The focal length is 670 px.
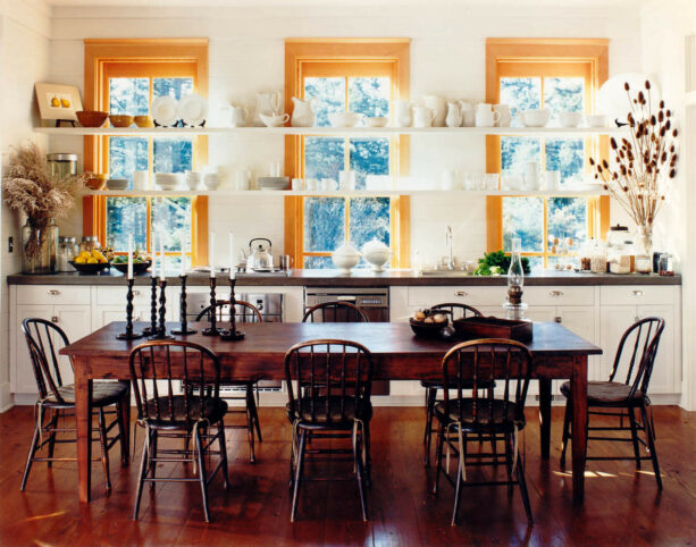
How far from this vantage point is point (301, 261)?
231 inches

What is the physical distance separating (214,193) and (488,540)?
364 centimetres

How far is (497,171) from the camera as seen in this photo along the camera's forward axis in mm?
5840

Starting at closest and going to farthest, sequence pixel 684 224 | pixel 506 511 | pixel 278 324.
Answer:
pixel 506 511 → pixel 278 324 → pixel 684 224

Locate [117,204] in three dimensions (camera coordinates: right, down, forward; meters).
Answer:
(-2.03, -0.61, 5.94)

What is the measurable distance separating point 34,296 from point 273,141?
2281mm

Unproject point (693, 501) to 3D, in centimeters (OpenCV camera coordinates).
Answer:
(174, 115, 340)

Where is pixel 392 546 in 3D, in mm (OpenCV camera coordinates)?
(191, 1179, 2908)

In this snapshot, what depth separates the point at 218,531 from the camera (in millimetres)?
3061

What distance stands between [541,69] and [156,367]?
427cm

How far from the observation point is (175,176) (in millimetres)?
5629

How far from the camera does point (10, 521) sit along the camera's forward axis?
10.4ft

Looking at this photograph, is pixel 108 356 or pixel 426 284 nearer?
pixel 108 356

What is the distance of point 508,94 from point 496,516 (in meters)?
3.85

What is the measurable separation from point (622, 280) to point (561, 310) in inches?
19.9

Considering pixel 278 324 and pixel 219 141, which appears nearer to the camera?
pixel 278 324

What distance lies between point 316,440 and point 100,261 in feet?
7.65

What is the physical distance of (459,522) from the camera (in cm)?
314

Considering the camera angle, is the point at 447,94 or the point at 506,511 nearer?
the point at 506,511

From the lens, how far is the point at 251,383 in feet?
13.0

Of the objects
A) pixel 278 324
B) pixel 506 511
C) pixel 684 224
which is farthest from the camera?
pixel 684 224

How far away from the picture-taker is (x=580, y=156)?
5891mm

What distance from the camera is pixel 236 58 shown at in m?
5.75
